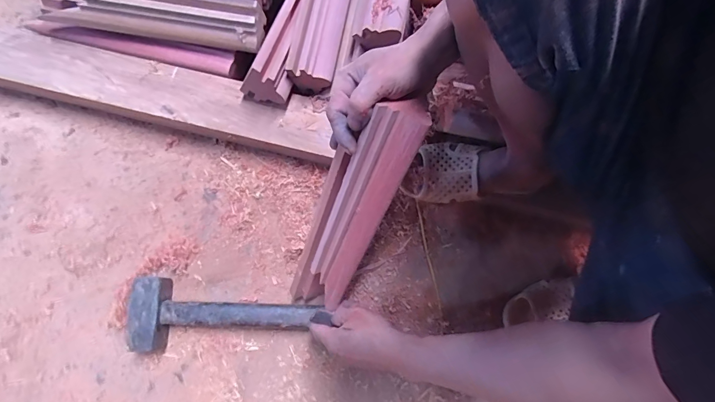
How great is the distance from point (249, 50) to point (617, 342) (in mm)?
646

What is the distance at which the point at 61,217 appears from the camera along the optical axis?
647 millimetres

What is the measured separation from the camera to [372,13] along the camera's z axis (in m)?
0.535

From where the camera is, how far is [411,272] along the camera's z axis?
2.079 feet

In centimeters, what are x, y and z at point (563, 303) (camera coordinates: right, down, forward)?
(34.4, 17.2, 59.5)

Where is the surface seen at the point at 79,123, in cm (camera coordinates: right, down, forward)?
(-53.1, -14.9, 68.1)

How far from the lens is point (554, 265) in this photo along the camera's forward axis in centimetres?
65.1

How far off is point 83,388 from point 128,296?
16.5cm

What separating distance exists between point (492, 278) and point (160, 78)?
69.1 cm

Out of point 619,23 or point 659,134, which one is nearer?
point 619,23

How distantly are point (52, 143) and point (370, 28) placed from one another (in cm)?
62.8

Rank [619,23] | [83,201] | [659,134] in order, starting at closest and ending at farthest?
1. [619,23]
2. [659,134]
3. [83,201]

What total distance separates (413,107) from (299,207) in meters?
0.358

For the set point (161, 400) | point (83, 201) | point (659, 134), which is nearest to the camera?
point (659, 134)

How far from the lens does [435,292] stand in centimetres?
62.7

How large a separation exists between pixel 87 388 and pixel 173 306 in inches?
8.00

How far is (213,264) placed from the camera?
0.637 m

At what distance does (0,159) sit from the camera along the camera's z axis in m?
0.657

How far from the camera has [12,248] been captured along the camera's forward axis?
637 millimetres

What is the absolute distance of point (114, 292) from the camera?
24.92 inches

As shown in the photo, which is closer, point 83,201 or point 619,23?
point 619,23

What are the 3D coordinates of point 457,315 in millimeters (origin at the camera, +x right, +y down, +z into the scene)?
(174, 199, 620)

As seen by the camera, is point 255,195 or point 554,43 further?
point 255,195
